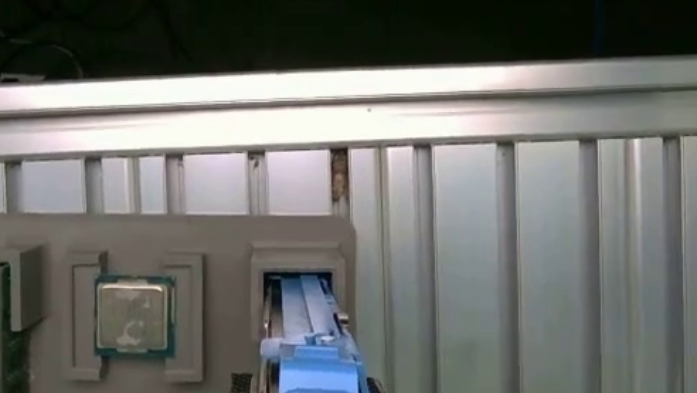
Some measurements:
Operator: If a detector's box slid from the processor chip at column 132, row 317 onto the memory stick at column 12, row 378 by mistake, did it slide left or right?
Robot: Left
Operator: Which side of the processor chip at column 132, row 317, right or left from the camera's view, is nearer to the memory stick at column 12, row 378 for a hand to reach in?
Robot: Left
